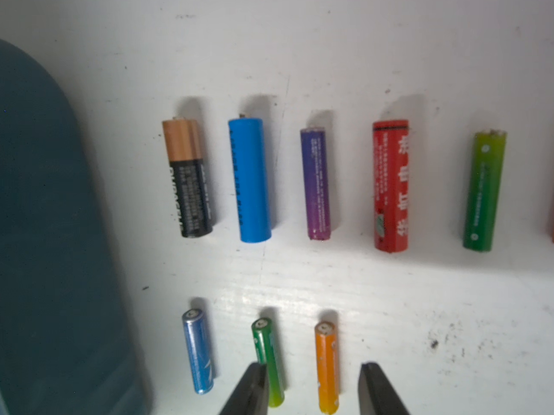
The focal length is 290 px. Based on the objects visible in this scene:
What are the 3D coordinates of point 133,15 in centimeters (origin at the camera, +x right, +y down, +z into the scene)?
(-6.0, -7.6, 13.1)

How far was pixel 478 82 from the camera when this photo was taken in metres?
0.100

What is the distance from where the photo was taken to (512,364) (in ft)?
0.383

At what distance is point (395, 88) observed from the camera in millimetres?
108

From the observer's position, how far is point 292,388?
0.152 metres

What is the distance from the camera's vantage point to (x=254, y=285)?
144 millimetres

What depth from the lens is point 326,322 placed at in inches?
5.36

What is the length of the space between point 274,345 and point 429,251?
0.085 metres

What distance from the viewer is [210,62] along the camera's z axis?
126 mm

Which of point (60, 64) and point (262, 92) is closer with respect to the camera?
point (262, 92)

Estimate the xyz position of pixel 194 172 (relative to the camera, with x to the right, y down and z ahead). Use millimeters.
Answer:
(-35, -14, 128)

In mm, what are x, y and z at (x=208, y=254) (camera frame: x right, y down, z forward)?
(-33, 22, 147)

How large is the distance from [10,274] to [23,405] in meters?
0.043

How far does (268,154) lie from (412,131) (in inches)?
2.35

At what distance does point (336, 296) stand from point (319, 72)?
9.2cm

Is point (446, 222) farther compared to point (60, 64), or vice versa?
point (60, 64)

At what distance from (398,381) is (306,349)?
0.155ft

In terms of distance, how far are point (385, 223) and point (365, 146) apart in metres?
0.031

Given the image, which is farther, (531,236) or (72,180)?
(72,180)

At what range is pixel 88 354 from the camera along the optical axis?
0.139 metres

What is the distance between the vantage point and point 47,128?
13.2cm
